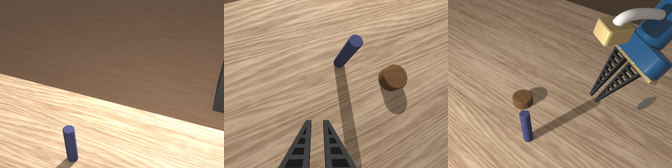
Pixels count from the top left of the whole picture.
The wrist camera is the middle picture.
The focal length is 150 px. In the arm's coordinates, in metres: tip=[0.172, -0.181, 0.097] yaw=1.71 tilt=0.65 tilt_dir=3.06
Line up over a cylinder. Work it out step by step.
Cylinder: pixel (348, 50)
Going straight down, the gripper lands at: (304, 122)
Error right in the image ≈ 0.054 m
Error up in the image ≈ 0.098 m
Image right, in the arm's axes = (cos(yaw), sin(yaw)) = (cos(1.71), sin(1.71)) = (-0.139, 0.990)
Image up, in the arm's axes = (-sin(yaw), cos(yaw)) = (-0.990, -0.139)
Move = error right · image right + error up · image up = 0.054 · (-0.139, 0.990) + 0.098 · (-0.990, -0.139) = (-0.105, 0.040) m
New position = tip + move = (0.172, -0.181) + (-0.105, 0.040) = (0.067, -0.141) m
Length of the move = √((-0.105)² + 0.040²) = 0.112 m
Already lined up (within 0.02 m)? 0.112 ≥ 0.02, so no
